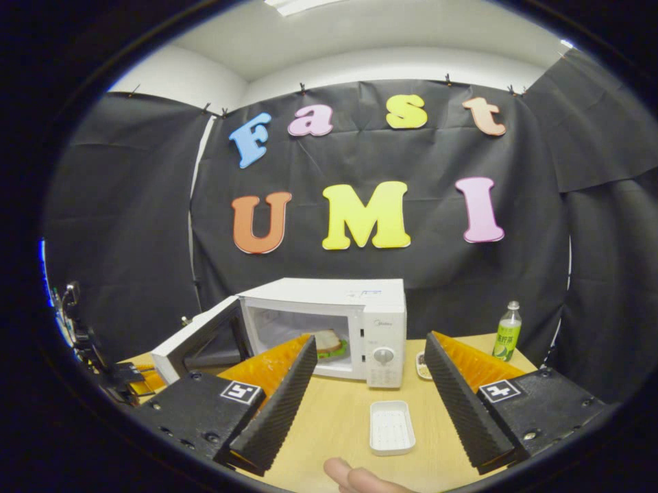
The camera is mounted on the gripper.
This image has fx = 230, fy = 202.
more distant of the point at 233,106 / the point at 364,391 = the point at 233,106
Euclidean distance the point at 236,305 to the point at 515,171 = 45.4 in
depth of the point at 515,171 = 24.1 in
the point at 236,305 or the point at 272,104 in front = the point at 236,305
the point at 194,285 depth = 39.3 in
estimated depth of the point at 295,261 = 36.3 in
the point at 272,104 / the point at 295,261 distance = 39.4 in
